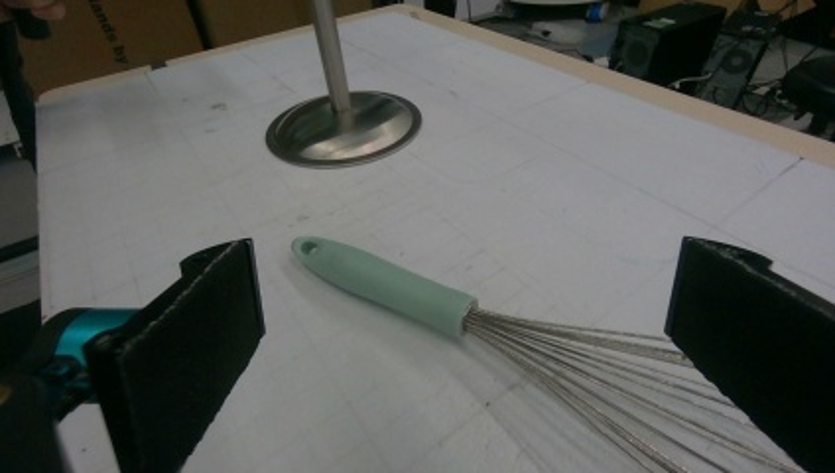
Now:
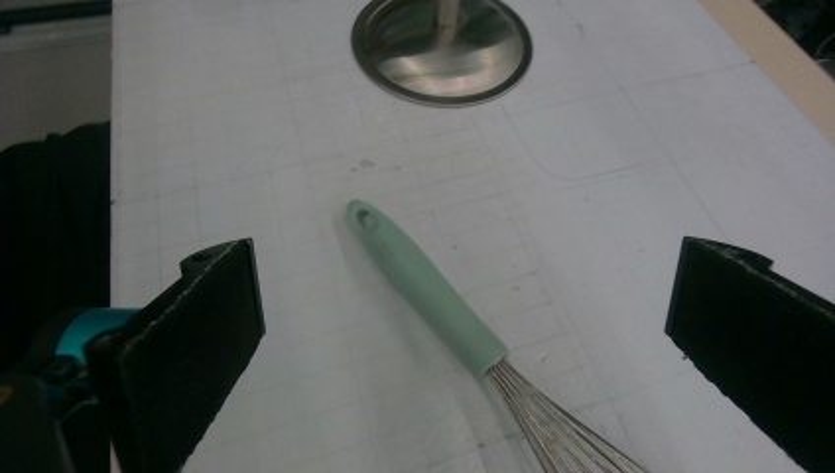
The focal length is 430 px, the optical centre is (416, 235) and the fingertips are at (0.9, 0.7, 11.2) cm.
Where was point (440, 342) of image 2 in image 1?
[413, 330]
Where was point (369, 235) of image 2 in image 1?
[317, 256]
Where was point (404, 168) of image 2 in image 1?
[337, 212]
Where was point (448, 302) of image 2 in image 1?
[406, 279]
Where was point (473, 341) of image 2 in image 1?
[440, 302]
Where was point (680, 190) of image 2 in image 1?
[576, 163]
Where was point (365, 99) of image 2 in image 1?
[289, 177]
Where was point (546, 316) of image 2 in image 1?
[505, 279]
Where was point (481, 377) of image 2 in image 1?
[461, 339]
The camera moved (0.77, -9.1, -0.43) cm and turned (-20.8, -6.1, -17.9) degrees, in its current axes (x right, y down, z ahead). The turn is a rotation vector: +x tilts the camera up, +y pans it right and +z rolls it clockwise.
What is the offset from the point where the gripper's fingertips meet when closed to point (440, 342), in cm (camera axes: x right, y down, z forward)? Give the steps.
Match in image 1: (413, 330)
Lens distortion: small
With the camera's turn undone = (413, 330) rotated by (20.8, 6.1, 17.9) degrees = (454, 176)
Disparity in y = 176 − 342 = -166 px
Pixels from centre = 176 − 235 = -59 px
Depth = (focal length × move down − pixels from centre × move ahead) ÷ disparity = (430 × (-9.1) − (-59) × (-0.43)) ÷ (-166) = (-3913 − 25.37) ÷ (-166) = -3938.37 ÷ (-166) = 23.7 cm
Right of the camera = (x − centre x) × depth ÷ focal length = (440 − 416) × 23.7 ÷ 430 = 1.3 cm
Down from the camera = (y − centre y) × depth ÷ focal length = (342 − 235) × 23.7 ÷ 430 = 5.9 cm
Offset = (right, down, depth) − fingertips = (1.3, 5.9, 23.7) − (0.9, 0.7, 11.2) = (0.4, 5.2, 12.5) cm
Is that point where the fingertips would close? no
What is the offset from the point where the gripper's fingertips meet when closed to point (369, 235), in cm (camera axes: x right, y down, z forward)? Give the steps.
Match in image 1: (317, 256)
Lens distortion: small
With the camera's turn undone = (317, 256) rotated by (20.8, 6.1, 17.9) degrees = (383, 72)
Disparity in y = 72 − 235 = -163 px
Pixels from centre = 72 − 235 = -163 px
Depth = (focal length × move down − pixels from centre × move ahead) ÷ disparity = (430 × (-9.1) − (-163) × (-0.43)) ÷ (-163) = (-3913 − 70.09) ÷ (-163) = -3983.09 ÷ (-163) = 24.4 cm
Right of the camera = (x − centre x) × depth ÷ focal length = (369 − 416) × 24.4 ÷ 430 = -2.7 cm
Down from the camera = (y − centre y) × depth ÷ focal length = (235 − 235) × 24.4 ÷ 430 = 0.0 cm
Offset = (right, down, depth) − fingertips = (-2.7, 0.0, 24.4) − (0.9, 0.7, 11.2) = (-3.6, -0.7, 13.2) cm
Is that point where the fingertips would close? no
